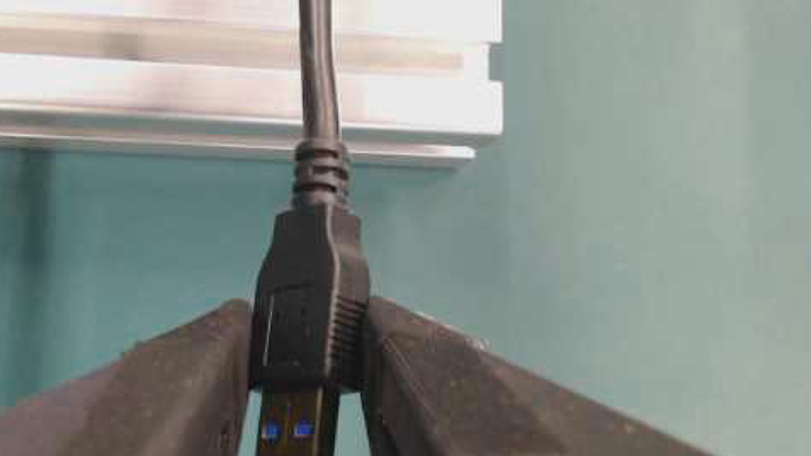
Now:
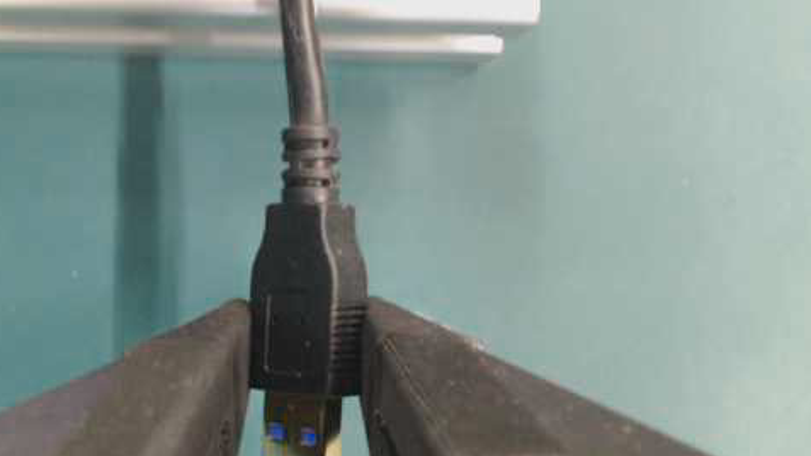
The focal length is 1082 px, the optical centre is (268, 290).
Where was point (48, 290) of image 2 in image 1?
[88, 328]
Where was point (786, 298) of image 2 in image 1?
[688, 351]
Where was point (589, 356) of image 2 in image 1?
hidden
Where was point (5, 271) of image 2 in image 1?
[54, 312]
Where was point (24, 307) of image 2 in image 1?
[68, 341]
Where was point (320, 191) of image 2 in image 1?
moved
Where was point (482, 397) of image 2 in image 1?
on the gripper
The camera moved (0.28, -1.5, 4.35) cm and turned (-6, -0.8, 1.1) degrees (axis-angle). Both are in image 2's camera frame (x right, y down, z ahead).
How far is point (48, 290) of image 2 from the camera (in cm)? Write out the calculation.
In image 1: (88, 328)
Lens distortion: small
With the camera's turn undone = (88, 328) rotated by (6, 0.8, -1.1) degrees = (103, 218)
Disparity in y = 218 - 290 = -72 px
Pixels from centre = 218 - 290 = -72 px
Depth = (focal length * move down - pixels from centre * move ahead) / disparity = (1082 * (-1.5) - (-72) * 4.35) / (-72) = (-1623 - (-313.2)) / (-72) = -1309.8 / (-72) = 18.2 cm
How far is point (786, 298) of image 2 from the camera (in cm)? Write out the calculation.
In image 1: (688, 351)
Lens distortion: small
With the camera's turn undone = (688, 351) rotated by (6, 0.8, -1.1) degrees = (705, 229)
Disparity in x = 705 - 786 = -81 px
Pixels from centre = 705 - 268 = 437 px
Depth = (focal length * move right - pixels from centre * move ahead) / disparity = (1082 * 0.28 - 437 * 4.35) / (-81) = (302.96 - 1900.95) / (-81) = -1597.99 / (-81) = 19.7 cm
